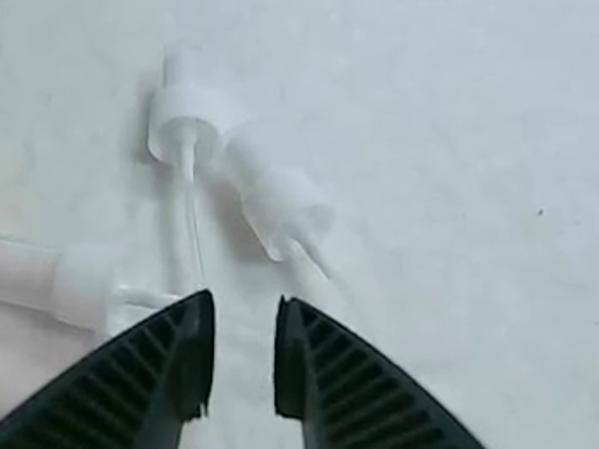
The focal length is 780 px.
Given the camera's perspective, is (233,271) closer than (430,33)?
Yes

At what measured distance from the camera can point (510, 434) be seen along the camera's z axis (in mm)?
220

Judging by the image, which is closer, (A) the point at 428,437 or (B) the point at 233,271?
(A) the point at 428,437

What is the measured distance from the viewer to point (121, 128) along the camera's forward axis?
265 millimetres

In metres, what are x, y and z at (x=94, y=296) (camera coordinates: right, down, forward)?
(-0.055, 0.019, 0.206)

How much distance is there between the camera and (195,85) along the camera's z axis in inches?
10.02

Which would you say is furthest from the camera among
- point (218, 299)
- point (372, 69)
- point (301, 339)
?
point (372, 69)

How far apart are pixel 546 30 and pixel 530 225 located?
0.10 m

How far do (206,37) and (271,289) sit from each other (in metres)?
0.11

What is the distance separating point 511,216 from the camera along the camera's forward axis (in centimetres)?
26.4

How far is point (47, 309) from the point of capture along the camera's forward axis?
0.694 ft

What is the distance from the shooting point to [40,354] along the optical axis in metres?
0.21

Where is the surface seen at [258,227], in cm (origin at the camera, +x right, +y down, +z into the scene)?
(-1.3, 0.1, 23.5)

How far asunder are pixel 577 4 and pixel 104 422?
0.981 feet

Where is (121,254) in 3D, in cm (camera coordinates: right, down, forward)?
(-5.5, 0.9, 23.6)

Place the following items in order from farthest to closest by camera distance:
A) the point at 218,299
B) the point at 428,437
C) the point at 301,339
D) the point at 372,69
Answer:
the point at 372,69 → the point at 218,299 → the point at 301,339 → the point at 428,437

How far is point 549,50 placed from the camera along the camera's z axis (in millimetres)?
316

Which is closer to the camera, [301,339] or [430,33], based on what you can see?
[301,339]

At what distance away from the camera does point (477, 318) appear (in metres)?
0.24

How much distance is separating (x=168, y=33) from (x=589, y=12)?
17.8 cm

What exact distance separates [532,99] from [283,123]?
0.10 meters

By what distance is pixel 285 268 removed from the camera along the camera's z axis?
24.0 centimetres

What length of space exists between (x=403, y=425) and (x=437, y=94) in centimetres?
20.9
